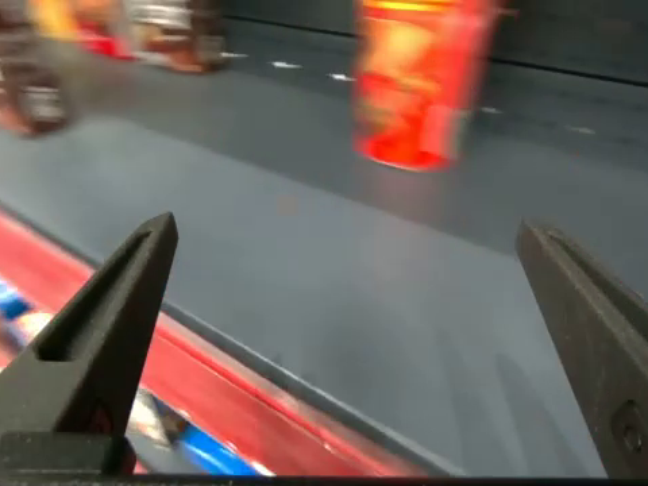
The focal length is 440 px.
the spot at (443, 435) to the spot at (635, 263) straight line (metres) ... 0.15
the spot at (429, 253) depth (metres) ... 0.25
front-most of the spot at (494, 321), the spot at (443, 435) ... spot at (443, 435)
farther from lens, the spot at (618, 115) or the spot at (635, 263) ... spot at (618, 115)
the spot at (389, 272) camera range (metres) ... 0.25
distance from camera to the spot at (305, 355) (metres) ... 0.21
